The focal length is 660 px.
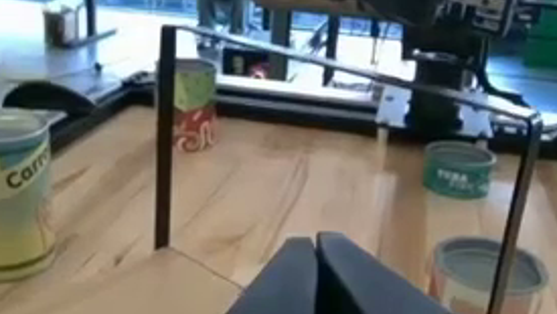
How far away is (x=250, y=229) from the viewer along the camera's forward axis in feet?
1.719

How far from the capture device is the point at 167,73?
36.6cm

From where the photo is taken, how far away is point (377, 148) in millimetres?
728

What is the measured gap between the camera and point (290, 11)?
2109 mm

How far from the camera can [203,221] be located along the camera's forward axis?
0.533 m

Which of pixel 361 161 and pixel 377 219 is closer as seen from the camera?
pixel 377 219

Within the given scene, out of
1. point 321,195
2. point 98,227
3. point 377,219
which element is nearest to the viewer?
point 98,227

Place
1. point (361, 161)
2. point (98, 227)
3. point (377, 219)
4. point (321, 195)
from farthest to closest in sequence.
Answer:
1. point (361, 161)
2. point (321, 195)
3. point (377, 219)
4. point (98, 227)

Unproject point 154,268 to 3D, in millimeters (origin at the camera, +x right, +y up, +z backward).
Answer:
(-71, -64, -375)

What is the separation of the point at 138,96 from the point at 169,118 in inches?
17.67

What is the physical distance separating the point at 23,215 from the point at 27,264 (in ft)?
0.118

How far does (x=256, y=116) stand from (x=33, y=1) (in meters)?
4.319

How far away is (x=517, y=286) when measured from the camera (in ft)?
1.229

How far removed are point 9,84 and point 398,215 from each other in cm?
347.9

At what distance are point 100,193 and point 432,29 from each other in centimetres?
38.5

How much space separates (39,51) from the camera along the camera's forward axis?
4.046 m

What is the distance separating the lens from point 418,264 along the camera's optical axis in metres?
0.493

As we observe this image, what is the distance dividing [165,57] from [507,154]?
49.1 centimetres

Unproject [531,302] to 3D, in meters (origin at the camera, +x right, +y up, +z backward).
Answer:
(0.137, -0.079, -0.363)

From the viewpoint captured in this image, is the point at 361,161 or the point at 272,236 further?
the point at 361,161

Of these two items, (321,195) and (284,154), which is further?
(284,154)

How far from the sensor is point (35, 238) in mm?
433

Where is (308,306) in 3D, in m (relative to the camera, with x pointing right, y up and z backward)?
(0.003, -0.018, -0.078)
